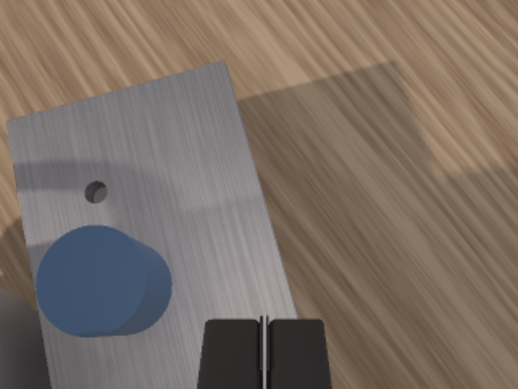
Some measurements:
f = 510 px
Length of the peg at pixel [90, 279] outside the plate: 3.1 cm
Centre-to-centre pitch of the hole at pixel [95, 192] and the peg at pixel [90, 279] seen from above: 3.7 cm
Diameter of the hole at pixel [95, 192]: 0.9 cm
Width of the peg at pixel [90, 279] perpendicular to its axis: 3.2 cm
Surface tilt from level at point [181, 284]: 1 degree
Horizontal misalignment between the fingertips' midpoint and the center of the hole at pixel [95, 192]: 8.2 cm
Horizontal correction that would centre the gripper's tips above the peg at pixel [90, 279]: 5.4 cm
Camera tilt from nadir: 15 degrees
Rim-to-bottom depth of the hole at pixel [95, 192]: 0.8 cm
